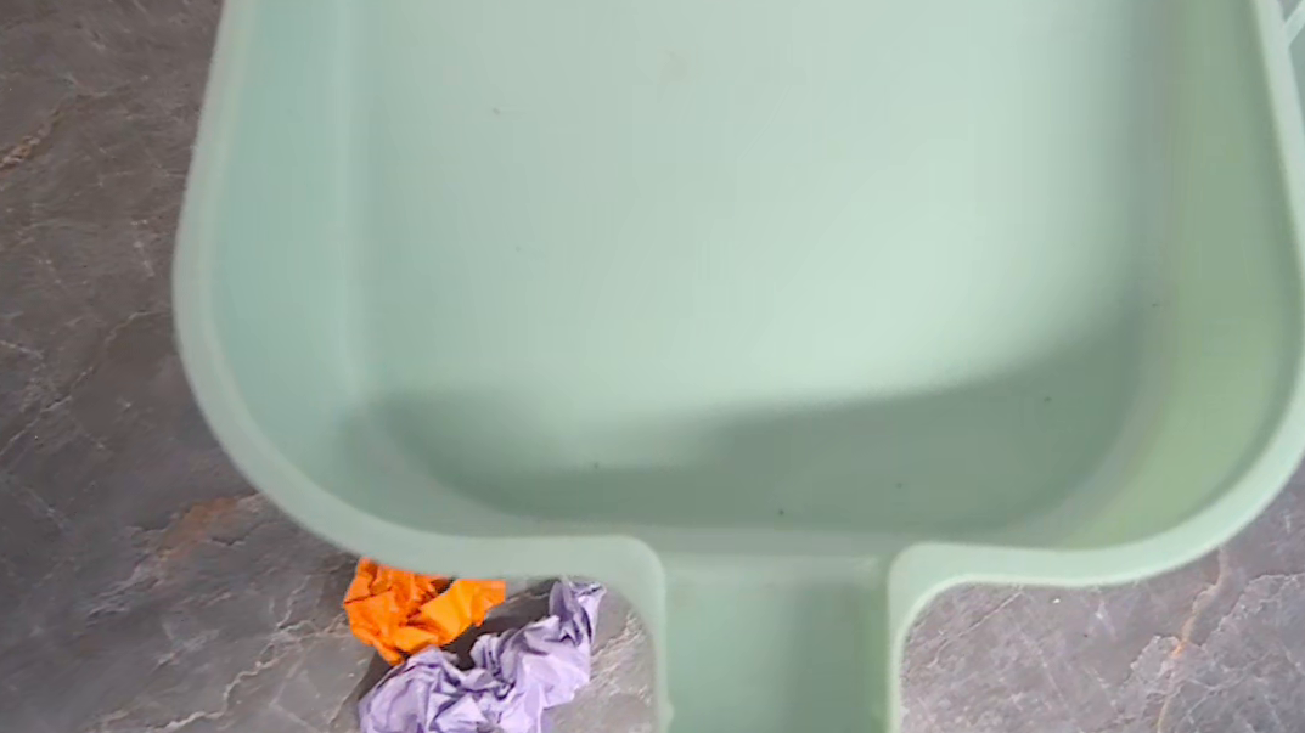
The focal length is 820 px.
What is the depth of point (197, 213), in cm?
9.5
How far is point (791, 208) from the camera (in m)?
0.127
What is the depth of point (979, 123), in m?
0.130
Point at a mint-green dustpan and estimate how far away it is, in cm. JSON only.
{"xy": [755, 175], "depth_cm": 12.7}
